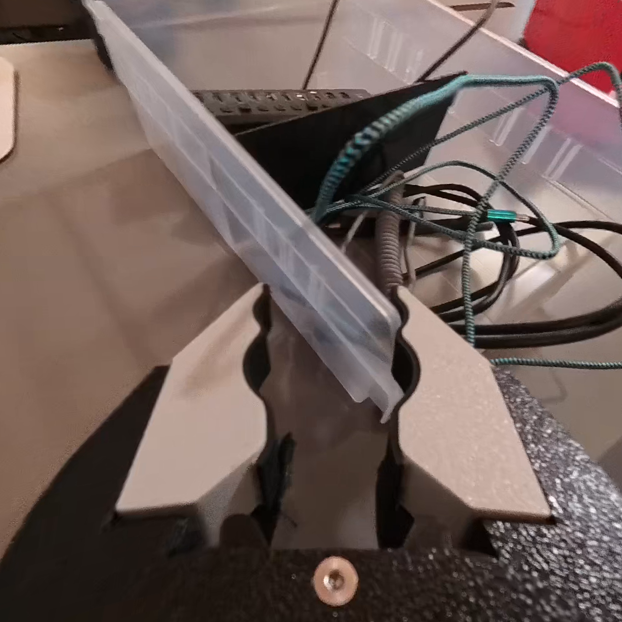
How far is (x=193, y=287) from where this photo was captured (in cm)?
23.6

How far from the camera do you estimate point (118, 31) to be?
7.96 inches

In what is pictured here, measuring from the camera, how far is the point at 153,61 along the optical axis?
18.7 centimetres

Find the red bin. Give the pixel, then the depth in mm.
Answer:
(581, 19), 386 mm

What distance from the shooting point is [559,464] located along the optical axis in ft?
0.216

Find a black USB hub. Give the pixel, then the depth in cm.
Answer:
(282, 98), 26.0 cm

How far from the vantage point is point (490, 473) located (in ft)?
0.213

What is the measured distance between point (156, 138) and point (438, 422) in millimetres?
273

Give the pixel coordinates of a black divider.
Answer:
(339,141)

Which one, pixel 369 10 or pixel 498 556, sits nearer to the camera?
pixel 498 556

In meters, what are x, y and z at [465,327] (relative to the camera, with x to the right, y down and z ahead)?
(0.071, 0.008, 0.164)

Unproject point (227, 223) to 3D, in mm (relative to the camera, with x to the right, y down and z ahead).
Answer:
(-50, -52, 229)

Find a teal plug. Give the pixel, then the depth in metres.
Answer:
(502,215), 0.231 metres

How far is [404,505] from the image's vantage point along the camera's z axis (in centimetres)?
7.3

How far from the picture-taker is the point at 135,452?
0.072 meters

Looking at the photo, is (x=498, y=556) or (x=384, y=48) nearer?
(x=498, y=556)

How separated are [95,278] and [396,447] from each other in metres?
0.225

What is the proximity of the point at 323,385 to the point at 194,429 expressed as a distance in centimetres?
13.3

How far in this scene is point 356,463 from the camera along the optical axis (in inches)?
7.17

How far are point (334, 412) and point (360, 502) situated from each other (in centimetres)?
4.5

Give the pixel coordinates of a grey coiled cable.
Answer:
(389,247)

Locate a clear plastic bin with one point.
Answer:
(225,171)
